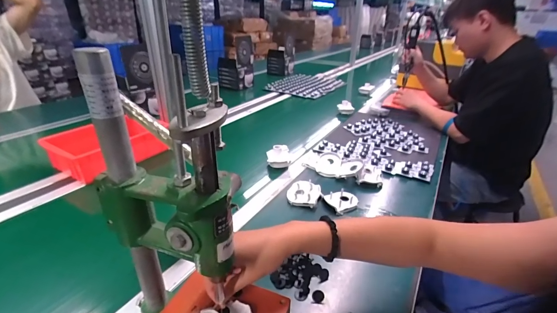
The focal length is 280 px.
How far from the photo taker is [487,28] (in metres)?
1.01

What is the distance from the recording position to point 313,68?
7.856ft

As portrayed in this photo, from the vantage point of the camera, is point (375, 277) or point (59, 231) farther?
point (59, 231)

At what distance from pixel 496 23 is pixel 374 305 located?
3.560 ft

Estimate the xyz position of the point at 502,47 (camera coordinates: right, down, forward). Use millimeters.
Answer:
(843, -410, 1060)

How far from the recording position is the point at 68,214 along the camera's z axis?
0.69m

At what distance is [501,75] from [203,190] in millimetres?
1104

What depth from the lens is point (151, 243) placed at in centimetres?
31.8

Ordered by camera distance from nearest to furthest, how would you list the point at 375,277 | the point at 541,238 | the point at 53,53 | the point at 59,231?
the point at 541,238 < the point at 375,277 < the point at 59,231 < the point at 53,53

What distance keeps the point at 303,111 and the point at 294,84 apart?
0.24 metres

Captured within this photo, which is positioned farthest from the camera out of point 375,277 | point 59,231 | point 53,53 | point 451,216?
point 53,53

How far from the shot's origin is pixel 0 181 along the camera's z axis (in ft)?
4.53

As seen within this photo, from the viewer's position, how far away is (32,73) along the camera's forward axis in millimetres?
2034

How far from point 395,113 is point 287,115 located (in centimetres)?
53.8

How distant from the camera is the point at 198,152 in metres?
0.24

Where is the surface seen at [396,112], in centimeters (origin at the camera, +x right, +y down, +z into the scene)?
(50.8, -18.9, 121.4)

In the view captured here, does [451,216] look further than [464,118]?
Yes

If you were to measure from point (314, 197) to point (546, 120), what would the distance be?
98.0cm

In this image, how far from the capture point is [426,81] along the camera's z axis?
1.28 meters

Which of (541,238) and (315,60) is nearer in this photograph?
(541,238)

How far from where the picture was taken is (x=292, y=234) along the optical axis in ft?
1.22

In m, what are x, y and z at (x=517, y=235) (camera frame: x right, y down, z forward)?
(0.268, 0.089, 0.317)

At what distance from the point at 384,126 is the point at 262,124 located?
0.56 m
